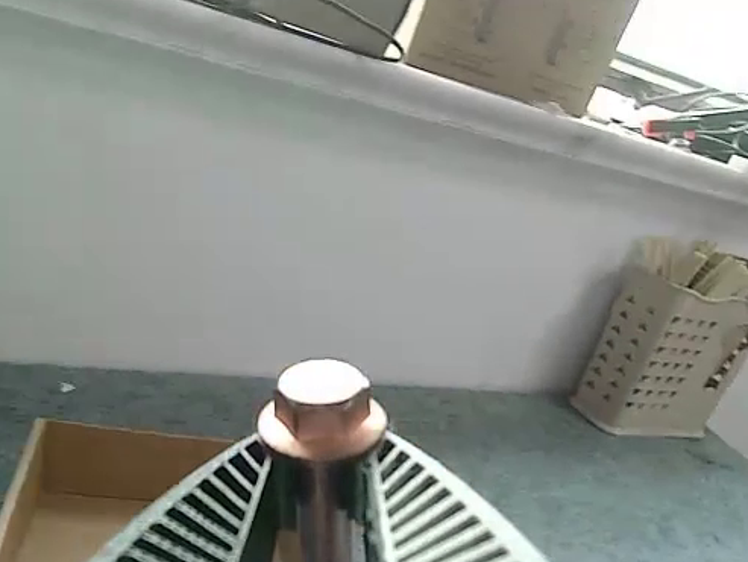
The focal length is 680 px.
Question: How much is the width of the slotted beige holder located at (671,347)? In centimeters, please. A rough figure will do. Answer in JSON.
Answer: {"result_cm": 13}

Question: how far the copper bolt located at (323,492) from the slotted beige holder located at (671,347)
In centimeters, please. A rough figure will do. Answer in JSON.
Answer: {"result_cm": 58}

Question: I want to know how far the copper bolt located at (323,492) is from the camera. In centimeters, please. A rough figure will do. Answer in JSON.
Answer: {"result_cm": 12}

